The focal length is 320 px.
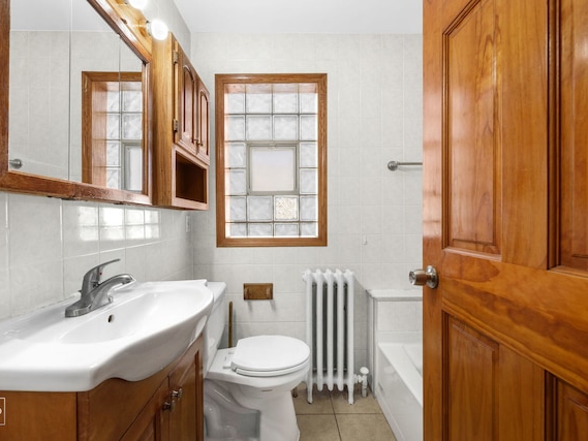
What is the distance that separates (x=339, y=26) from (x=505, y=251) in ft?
6.77

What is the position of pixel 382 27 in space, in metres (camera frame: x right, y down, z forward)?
(0.60, -1.31, 2.18)

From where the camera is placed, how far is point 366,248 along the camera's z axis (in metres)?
2.24

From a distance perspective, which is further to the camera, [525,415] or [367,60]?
[367,60]

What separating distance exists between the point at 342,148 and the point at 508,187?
170 centimetres

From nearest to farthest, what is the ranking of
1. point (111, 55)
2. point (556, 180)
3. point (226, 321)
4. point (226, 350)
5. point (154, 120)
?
point (556, 180)
point (111, 55)
point (154, 120)
point (226, 350)
point (226, 321)

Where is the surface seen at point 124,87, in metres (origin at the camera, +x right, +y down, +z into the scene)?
(-0.66, -0.52, 1.25)

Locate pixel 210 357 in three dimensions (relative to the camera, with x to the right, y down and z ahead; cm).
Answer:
(-42, 69, 160)

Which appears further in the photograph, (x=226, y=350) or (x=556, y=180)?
(x=226, y=350)

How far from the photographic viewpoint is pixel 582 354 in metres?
0.45

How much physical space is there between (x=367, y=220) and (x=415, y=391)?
109 centimetres

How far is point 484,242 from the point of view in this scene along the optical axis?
2.27 ft

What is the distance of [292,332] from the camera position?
2236mm

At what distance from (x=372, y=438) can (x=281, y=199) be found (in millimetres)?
1566

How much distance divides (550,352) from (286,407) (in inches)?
56.8

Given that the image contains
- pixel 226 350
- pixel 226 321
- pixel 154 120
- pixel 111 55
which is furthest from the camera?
pixel 226 321

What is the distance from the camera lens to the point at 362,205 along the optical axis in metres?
2.25

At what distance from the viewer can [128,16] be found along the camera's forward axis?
125 cm

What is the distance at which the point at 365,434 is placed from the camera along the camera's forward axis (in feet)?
5.80

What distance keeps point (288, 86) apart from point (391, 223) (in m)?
1.22

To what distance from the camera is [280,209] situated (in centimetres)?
236

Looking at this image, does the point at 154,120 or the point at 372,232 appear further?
the point at 372,232

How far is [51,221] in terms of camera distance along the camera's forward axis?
0.93 metres
